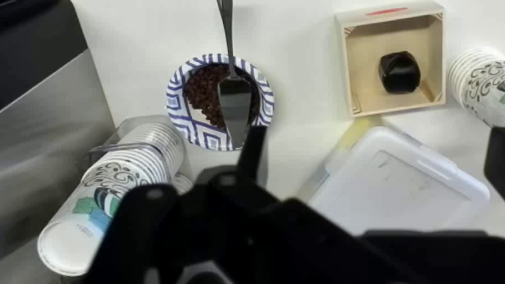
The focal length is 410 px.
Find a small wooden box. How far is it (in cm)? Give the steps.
Position in the image: (396, 28)
Endpoints: (344, 64), (442, 51)
Size in the image = √((442 − 344)² + (64 − 51)²) = 99 px
Real size ≈ 14.2 cm
Depth = focal length × real size / size in the image = 410 × 14.2 / 99 = 58.8 cm
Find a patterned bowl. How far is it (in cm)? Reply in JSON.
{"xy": [204, 135], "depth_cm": 65.5}
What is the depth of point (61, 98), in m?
0.546
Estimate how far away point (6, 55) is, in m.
0.452
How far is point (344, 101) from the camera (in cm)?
66.0
